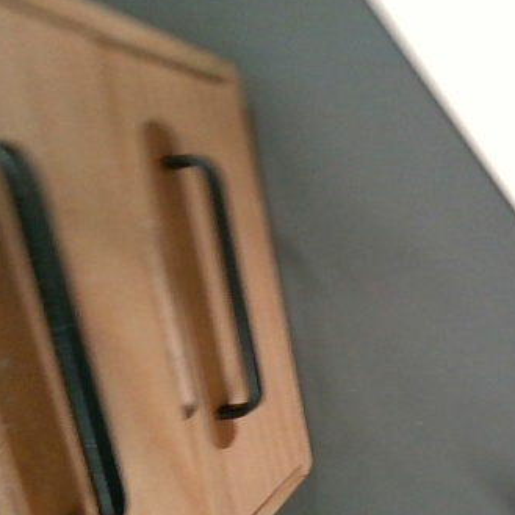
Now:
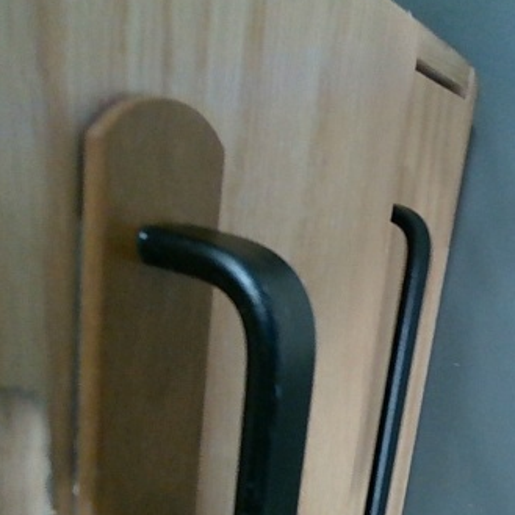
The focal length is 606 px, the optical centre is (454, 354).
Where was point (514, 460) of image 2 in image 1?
[368, 342]
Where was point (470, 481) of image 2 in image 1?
[343, 371]
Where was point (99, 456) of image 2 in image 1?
[28, 265]
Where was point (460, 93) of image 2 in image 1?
[225, 81]
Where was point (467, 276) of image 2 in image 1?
[283, 217]
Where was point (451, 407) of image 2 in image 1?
[309, 320]
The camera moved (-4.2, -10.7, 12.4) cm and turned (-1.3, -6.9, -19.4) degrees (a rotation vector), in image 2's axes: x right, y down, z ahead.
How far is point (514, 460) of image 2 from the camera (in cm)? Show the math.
Match in image 1: (368, 342)
Lens distortion: small
Corrected for the turn = (368, 342) rotated by (1.3, 6.9, 19.4) degrees = (451, 313)
Disparity in y = 313 - 460 = -147 px
Pixels from centre = 313 - 354 = -41 px
Depth = (focal length * move down - pixels from centre * move ahead) / disparity = (606 * (-10.7) - (-41) * 12.4) / (-147) = (-6484.2 - (-508.4)) / (-147) = -5975.8 / (-147) = 40.7 cm
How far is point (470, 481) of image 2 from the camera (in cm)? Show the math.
Match in image 1: (343, 371)
Lens distortion: small
Corrected for the turn = (343, 371) rotated by (1.3, 6.9, 19.4) degrees = (419, 332)
Disparity in y = 332 - 481 = -149 px
Pixels from centre = 332 - 354 = -22 px
Depth = (focal length * move down - pixels from centre * move ahead) / disparity = (606 * (-10.7) - (-22) * 12.4) / (-149) = (-6484.2 - (-272.8)) / (-149) = -6211.4 / (-149) = 41.7 cm
